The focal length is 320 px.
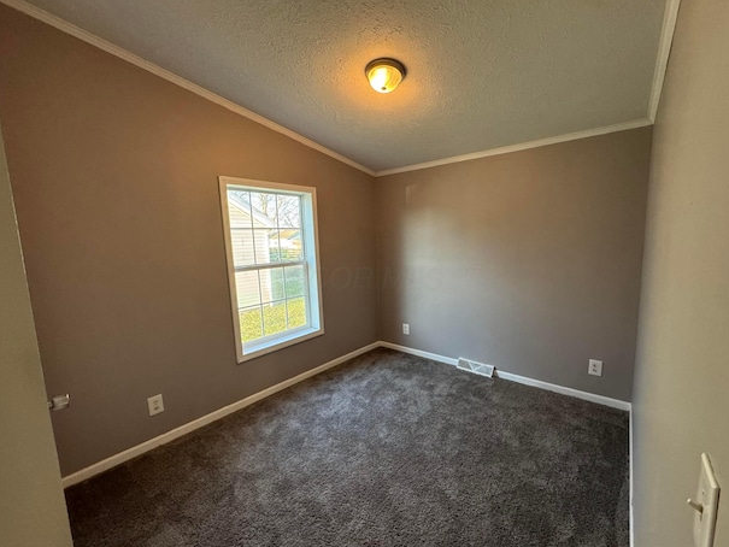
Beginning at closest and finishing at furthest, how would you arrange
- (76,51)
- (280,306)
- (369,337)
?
(76,51), (280,306), (369,337)

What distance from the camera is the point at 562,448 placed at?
1983 mm

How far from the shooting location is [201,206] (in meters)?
2.29

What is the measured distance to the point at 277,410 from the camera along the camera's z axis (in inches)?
99.8

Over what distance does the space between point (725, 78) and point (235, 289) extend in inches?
103

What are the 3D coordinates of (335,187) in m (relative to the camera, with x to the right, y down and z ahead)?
(-0.29, -0.87, 3.23)

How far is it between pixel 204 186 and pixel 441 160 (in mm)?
2100

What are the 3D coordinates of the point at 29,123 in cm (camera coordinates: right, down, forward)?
(-171, -77, 164)

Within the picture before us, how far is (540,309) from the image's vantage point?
2683 mm

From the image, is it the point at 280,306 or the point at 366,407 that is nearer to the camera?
the point at 366,407

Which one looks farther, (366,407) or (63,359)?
(366,407)

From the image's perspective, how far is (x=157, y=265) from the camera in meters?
2.11

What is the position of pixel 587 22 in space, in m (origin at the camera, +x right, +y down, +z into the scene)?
(0.96, -1.08, 1.38)

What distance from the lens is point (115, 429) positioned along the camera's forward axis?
6.49ft

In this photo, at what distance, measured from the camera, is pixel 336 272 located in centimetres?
331

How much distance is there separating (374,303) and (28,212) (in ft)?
9.61

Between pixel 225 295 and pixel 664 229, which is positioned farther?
pixel 225 295

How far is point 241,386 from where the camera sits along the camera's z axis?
2.61m

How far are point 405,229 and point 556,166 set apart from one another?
1.48 metres

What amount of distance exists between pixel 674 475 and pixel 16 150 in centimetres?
279

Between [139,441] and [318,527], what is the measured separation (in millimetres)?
1391

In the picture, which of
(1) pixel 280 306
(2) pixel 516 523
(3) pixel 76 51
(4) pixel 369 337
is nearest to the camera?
(2) pixel 516 523

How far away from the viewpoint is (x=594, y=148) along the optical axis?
2317mm
